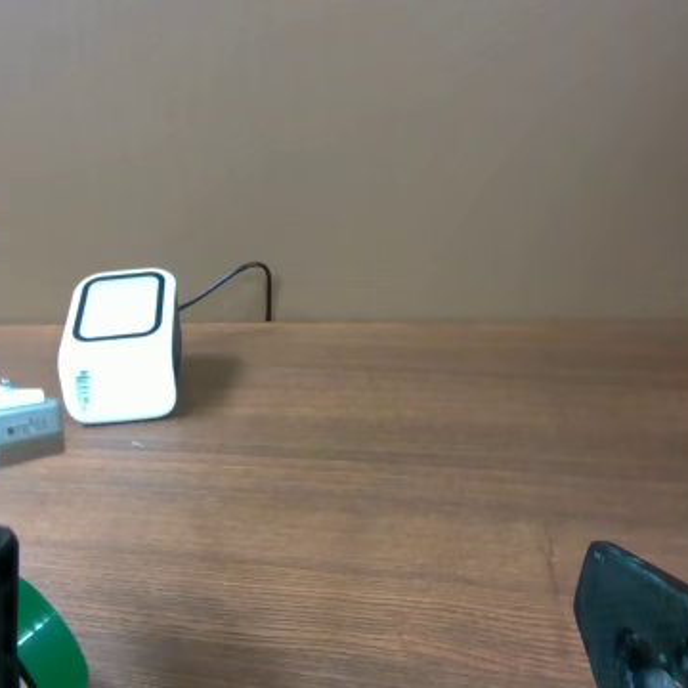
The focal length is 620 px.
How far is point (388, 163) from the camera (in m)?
0.56
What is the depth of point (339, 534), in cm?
36.3
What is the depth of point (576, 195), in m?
0.54
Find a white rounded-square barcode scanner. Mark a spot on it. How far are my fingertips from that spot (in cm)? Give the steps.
Where the fingertips would meet: at (277, 569), depth ≈ 9.5 cm
White rounded-square barcode scanner: at (121, 343), depth ≈ 48.3 cm
Forward = object depth − fingertip depth = 48.3 − 9.5 = 38.8 cm
Right of the fingertips ≈ -12.2 cm
Down from the fingertips ≈ -3.4 cm
Distance = √(forward² + right² + down²) = √(38.8² + (-12.2)² + (-3.4)²) = 40.8 cm
